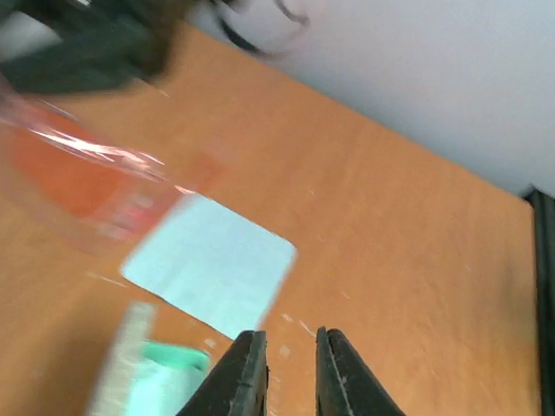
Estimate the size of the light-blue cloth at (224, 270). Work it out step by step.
True span ≈ 14.0 cm
Edge pixels: (155, 230), (273, 298)
Apparent span = √((273 − 155)² + (298 − 230)²) = 136 px
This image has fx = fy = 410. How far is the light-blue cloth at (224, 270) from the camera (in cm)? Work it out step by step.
Distance from the camera = focal length × true span ÷ apparent span = 410 × 14.0 ÷ 136 = 42.2 cm
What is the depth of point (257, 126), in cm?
60.1
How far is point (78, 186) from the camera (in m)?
0.435
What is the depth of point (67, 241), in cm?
38.8
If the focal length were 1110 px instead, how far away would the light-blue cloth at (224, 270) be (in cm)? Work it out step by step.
Distance from the camera = focal length × true span ÷ apparent span = 1110 × 14.0 ÷ 136 = 114.3 cm
